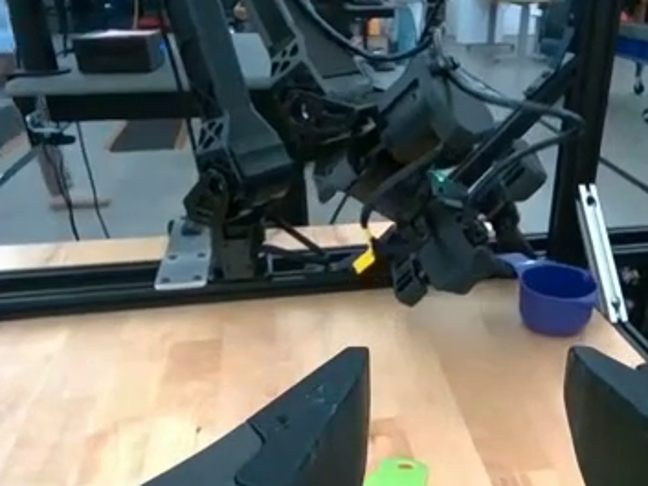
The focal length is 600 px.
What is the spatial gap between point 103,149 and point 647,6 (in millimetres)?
4191

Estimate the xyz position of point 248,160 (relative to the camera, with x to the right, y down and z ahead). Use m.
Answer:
(-0.066, -0.075, 0.570)

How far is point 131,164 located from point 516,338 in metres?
3.486

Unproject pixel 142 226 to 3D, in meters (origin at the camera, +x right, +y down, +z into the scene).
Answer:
(-0.809, -0.068, 2.866)

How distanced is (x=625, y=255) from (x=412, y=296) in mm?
290

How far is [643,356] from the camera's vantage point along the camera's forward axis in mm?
500

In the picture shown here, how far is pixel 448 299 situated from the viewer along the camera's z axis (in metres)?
0.614

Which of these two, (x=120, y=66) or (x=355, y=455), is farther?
(x=120, y=66)

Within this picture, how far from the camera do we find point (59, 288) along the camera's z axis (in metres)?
0.649

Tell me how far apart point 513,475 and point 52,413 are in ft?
1.157

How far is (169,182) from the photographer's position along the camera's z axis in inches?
135.07

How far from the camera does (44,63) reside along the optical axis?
3.312 feet

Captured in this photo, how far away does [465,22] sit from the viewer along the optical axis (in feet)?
19.356

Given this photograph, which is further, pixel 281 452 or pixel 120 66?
pixel 120 66

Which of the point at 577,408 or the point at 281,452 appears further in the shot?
the point at 577,408

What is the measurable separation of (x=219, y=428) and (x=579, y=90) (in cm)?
45.6

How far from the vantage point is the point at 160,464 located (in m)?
0.427

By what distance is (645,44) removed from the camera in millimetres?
4522

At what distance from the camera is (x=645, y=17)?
4.531 m

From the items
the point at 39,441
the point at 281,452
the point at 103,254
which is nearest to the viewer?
the point at 281,452

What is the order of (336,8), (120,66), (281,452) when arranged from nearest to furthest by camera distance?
(281,452) < (120,66) < (336,8)

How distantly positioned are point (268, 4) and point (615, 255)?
1.505 feet

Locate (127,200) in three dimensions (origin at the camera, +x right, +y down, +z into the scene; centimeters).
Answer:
(-96.5, -20.4, 317.7)
